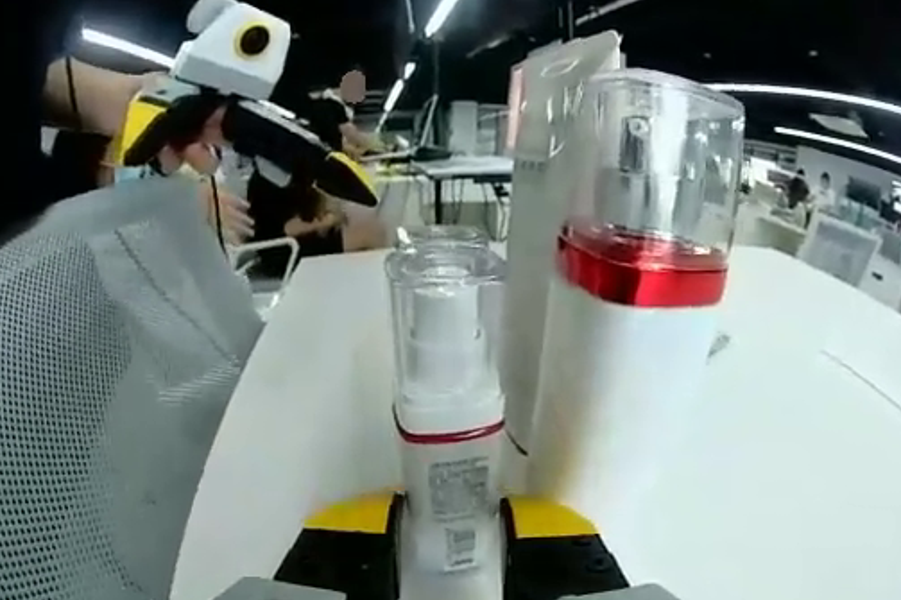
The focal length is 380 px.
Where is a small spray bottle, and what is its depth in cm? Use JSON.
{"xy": [446, 393], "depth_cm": 8.9}
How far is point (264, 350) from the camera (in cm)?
29.0
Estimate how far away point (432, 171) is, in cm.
59.4
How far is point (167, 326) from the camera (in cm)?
23.3
